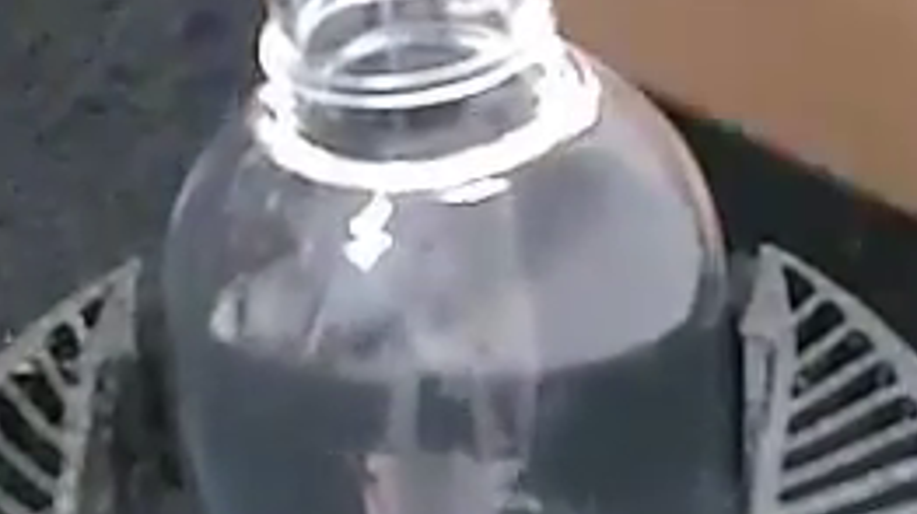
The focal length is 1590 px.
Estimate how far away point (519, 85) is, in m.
0.108
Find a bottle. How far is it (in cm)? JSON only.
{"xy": [456, 354], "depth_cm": 10.7}
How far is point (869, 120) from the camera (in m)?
0.247
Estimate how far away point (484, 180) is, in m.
0.108
